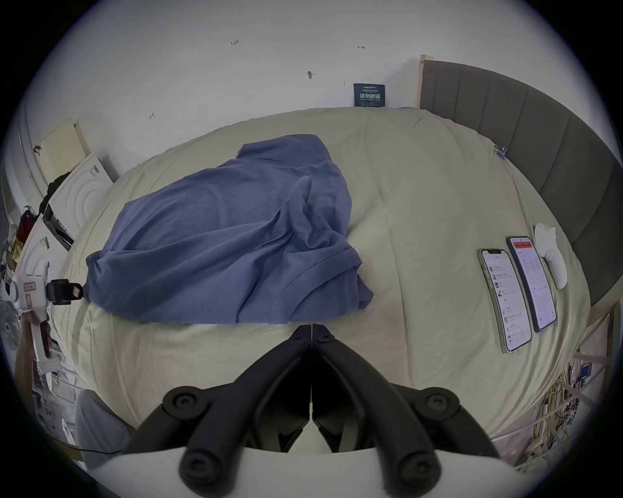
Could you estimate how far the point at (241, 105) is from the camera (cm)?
73.8 cm from the camera.
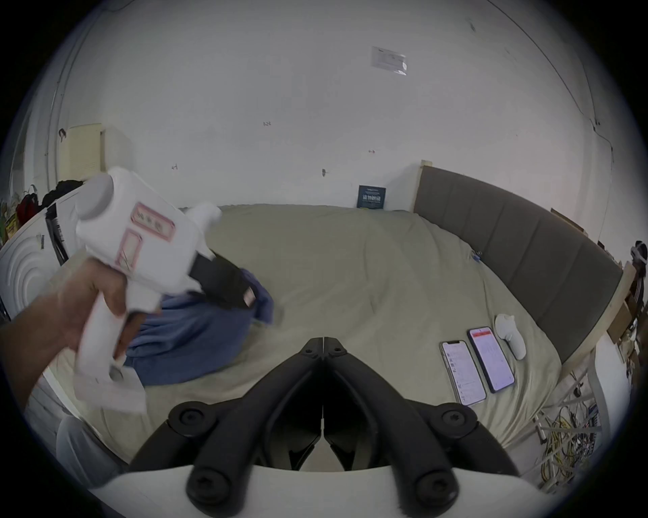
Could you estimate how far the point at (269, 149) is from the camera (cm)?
94.1 cm from the camera.
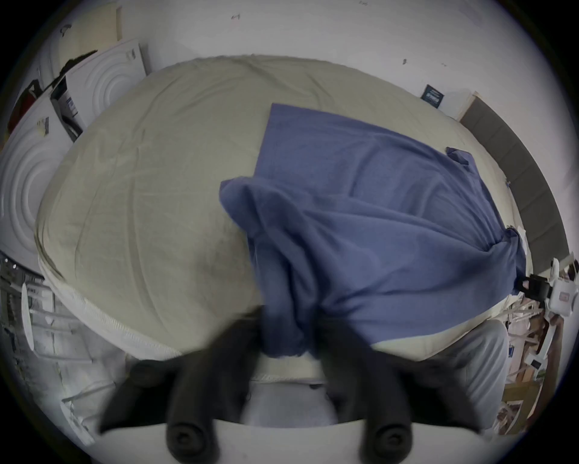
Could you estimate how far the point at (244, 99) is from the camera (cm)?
18.4 cm from the camera.
